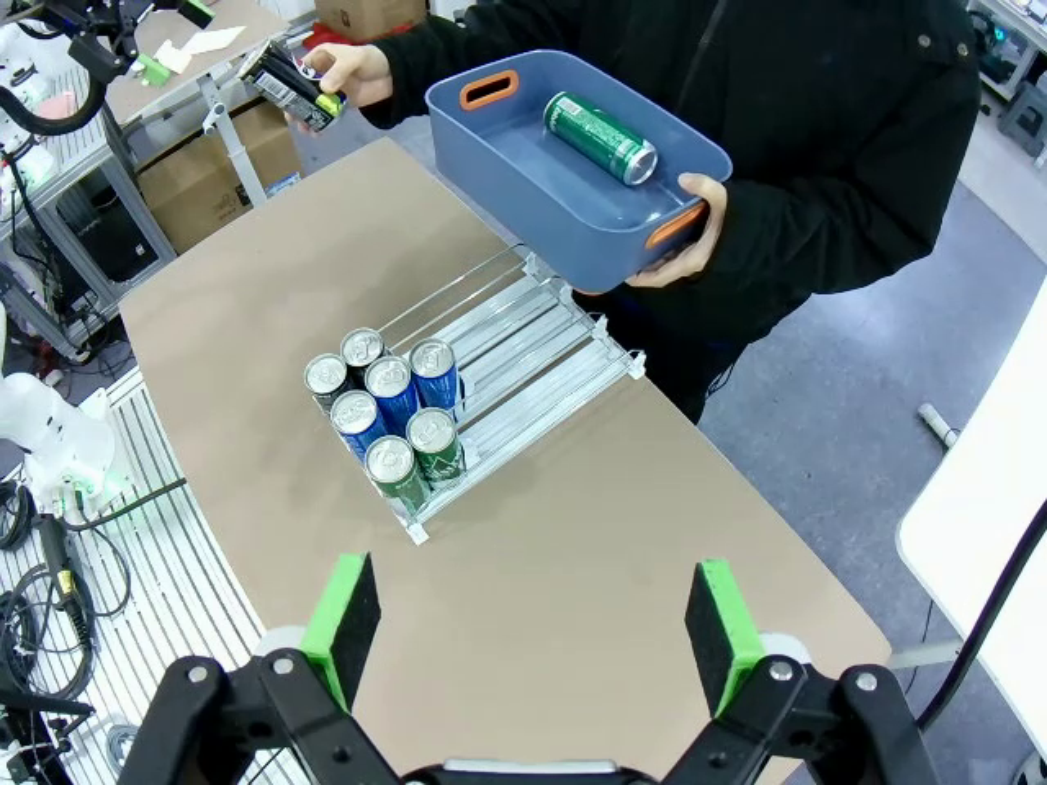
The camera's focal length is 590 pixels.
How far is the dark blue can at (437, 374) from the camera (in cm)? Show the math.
True size ≈ 4.9 cm
Endpoints: (414, 380), (457, 370)
Size in pixels = √((457 − 414)² + (380 − 370)²) = 44 px
Depth = focal length × true size / size in pixels = 590 × 4.9 / 44 = 65.7 cm
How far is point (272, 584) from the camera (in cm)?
67.0
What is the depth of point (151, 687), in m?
0.72
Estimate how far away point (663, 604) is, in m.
0.66
